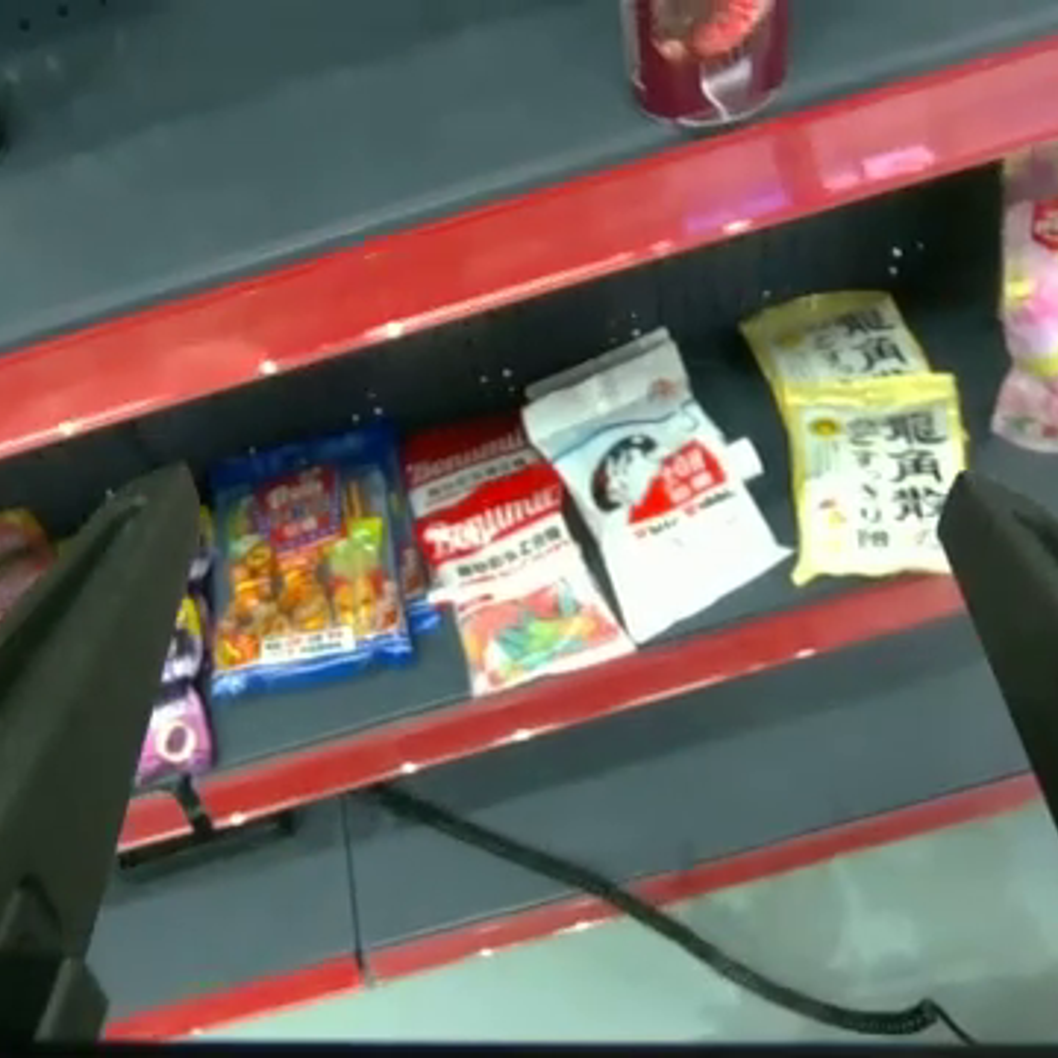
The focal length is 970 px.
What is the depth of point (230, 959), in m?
1.051
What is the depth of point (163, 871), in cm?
111.3
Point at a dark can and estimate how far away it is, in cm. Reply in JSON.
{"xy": [697, 54], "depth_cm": 36.7}
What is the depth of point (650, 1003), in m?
1.048
